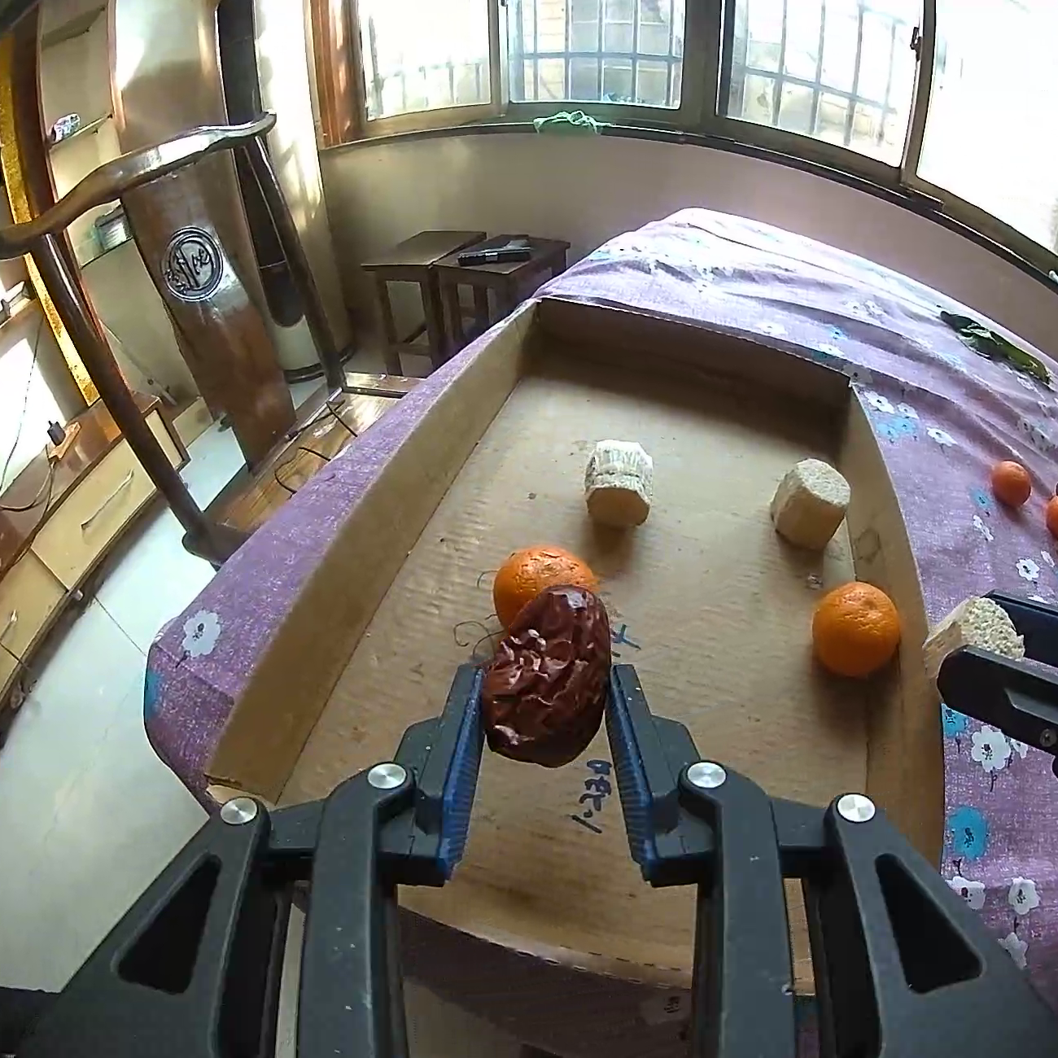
width (the wrinkled red date at (545,677))	3 centimetres
the orange at (857,622) or the shallow cardboard tray farther away	the shallow cardboard tray
3D dist the orange at (857,622) to the wrinkled red date at (545,677)	12 centimetres
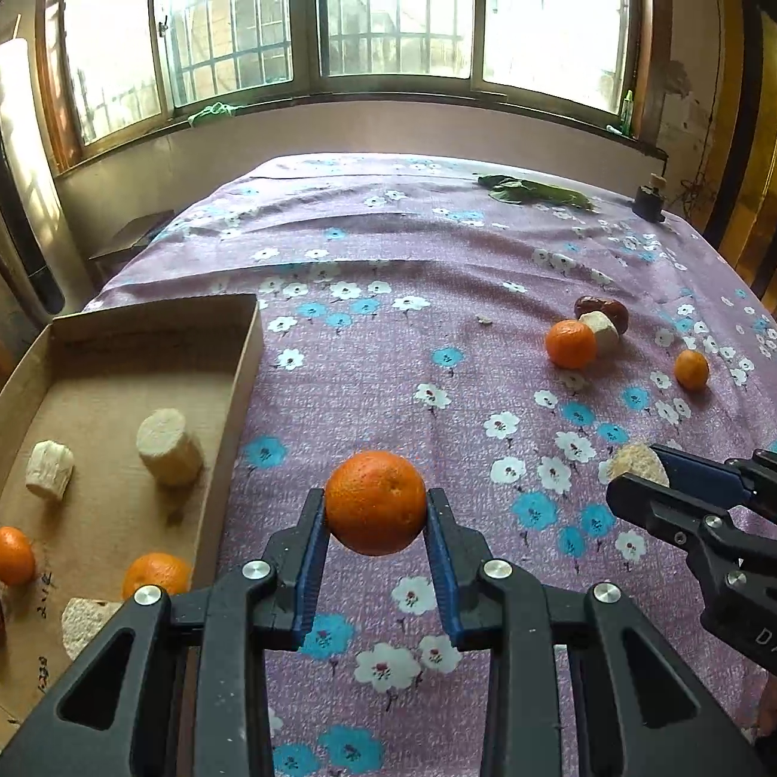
width (the orange at (376,500))	3 centimetres
the pale cut chunk at (170,452) or the cardboard box farther away	the cardboard box
3D dist the pale cut chunk at (170,452) to the orange at (376,500)	11 centimetres
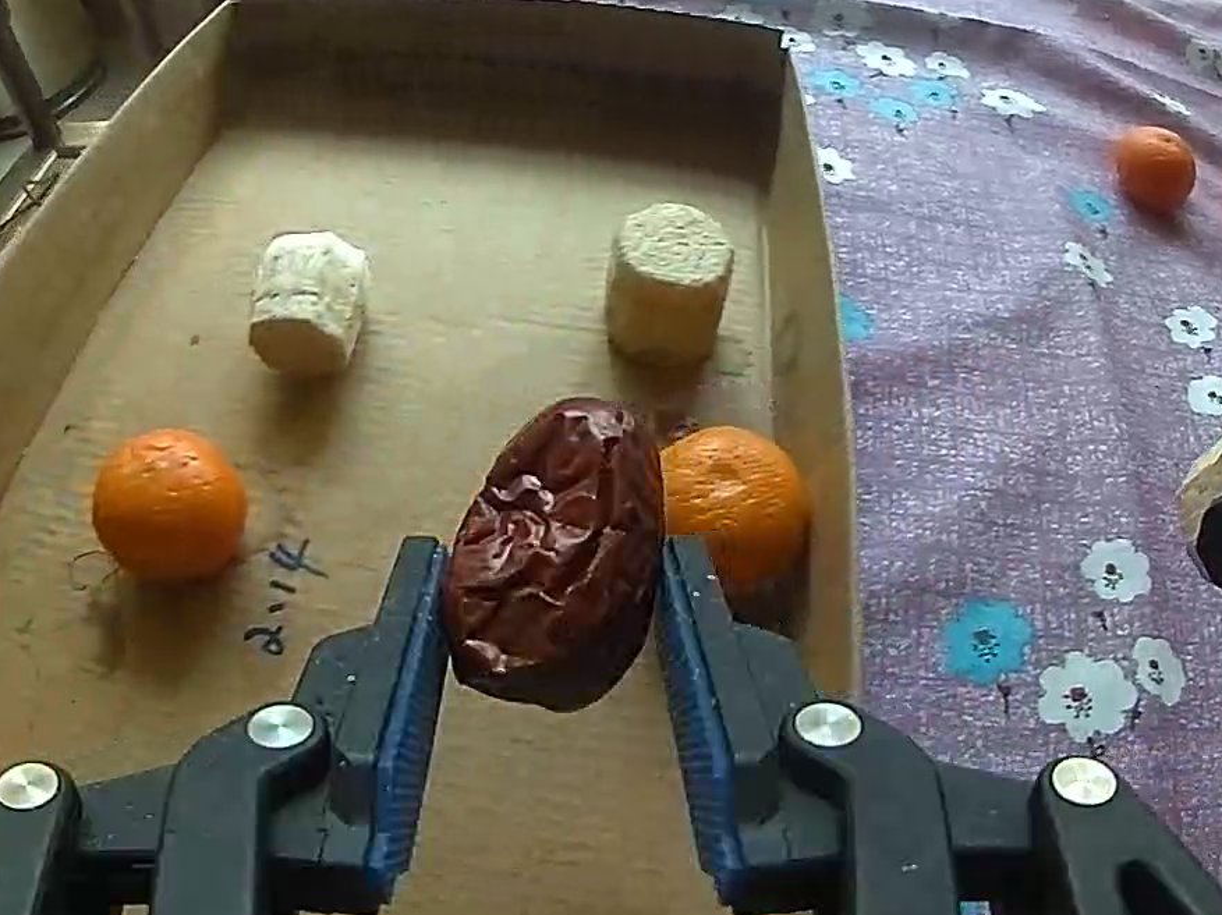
the orange at (165,495) or the wrinkled red date at (552,564) farther away	the orange
3D dist the orange at (165,495) to the wrinkled red date at (552,564)	10 centimetres
